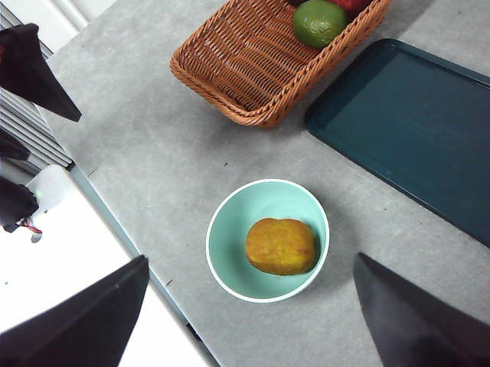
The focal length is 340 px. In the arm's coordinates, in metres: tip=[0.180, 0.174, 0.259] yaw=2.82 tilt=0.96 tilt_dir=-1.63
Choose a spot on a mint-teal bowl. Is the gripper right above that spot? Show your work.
Mint-teal bowl: at (228, 247)
Going straight down, the gripper lands at: (337, 342)
Offset right in the picture ≈ -0.098 m
Offset up in the picture ≈ 0.090 m
Picture right, in the arm's axes = (cos(yaw), sin(yaw)) = (cos(2.82), sin(2.82)) = (-0.949, 0.316)
Picture up, in the arm's axes = (-sin(yaw), cos(yaw)) = (-0.316, -0.949)
Move = offset right × picture right + offset up × picture up = -0.098 × (-0.949, 0.316) + 0.090 × (-0.316, -0.949) = (0.065, -0.116) m
Target = tip + move = (0.180, 0.174) + (0.065, -0.116) = (0.245, 0.058) m
Distance to move = √(0.065² + (-0.116)²) = 0.133 m
Lined up (within 0.02 m)? 0.133 ≥ 0.02, so no
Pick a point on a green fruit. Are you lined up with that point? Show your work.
Green fruit: at (319, 21)
Going straight down, the gripper lands at: (337, 342)
Offset right in the picture ≈ 0.029 m, after correcting for the viewing angle (in raw pixels, the point is left of the landing spot)
Offset up in the picture ≈ 0.345 m
Picture right, in the arm's axes = (cos(yaw), sin(yaw)) = (cos(2.82), sin(2.82)) = (-0.949, 0.316)
Picture up, in the arm's axes = (-sin(yaw), cos(yaw)) = (-0.316, -0.949)
Move = offset right × picture right + offset up × picture up = 0.029 × (-0.949, 0.316) + 0.345 × (-0.316, -0.949) = (-0.137, -0.318) m
Target = tip + move = (0.180, 0.174) + (-0.137, -0.318) = (0.043, -0.144) m
Distance to move = √((-0.137)² + (-0.318)²) = 0.346 m
Lined up (within 0.02 m)? 0.346 ≥ 0.02, so no
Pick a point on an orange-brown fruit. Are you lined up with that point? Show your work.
Orange-brown fruit: at (281, 245)
Going straight down, the gripper lands at: (337, 342)
Offset right in the picture ≈ -0.036 m
Offset up in the picture ≈ 0.077 m
Picture right, in the arm's axes = (cos(yaw), sin(yaw)) = (cos(2.82), sin(2.82)) = (-0.949, 0.316)
Picture up, in the arm's axes = (-sin(yaw), cos(yaw)) = (-0.316, -0.949)
Move = offset right × picture right + offset up × picture up = -0.036 × (-0.949, 0.316) + 0.077 × (-0.316, -0.949) = (0.010, -0.084) m
Target = tip + move = (0.180, 0.174) + (0.010, -0.084) = (0.190, 0.090) m
Distance to move = √(0.010² + (-0.084)²) = 0.085 m
Lined up (within 0.02 m)? 0.085 ≥ 0.02, so no
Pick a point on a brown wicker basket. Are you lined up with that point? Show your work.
Brown wicker basket: at (245, 60)
Going straight down, the gripper lands at: (337, 342)
Offset right in the picture ≈ -0.084 m
Offset up in the picture ≈ 0.372 m
Picture right, in the arm's axes = (cos(yaw), sin(yaw)) = (cos(2.82), sin(2.82)) = (-0.949, 0.316)
Picture up, in the arm's axes = (-sin(yaw), cos(yaw)) = (-0.316, -0.949)
Move = offset right × picture right + offset up × picture up = -0.084 × (-0.949, 0.316) + 0.372 × (-0.316, -0.949) = (-0.038, -0.380) m
Target = tip + move = (0.180, 0.174) + (-0.038, -0.380) = (0.142, -0.206) m
Distance to move = √((-0.038)² + (-0.380)²) = 0.382 m
Lined up (within 0.02 m)? 0.382 ≥ 0.02, so no
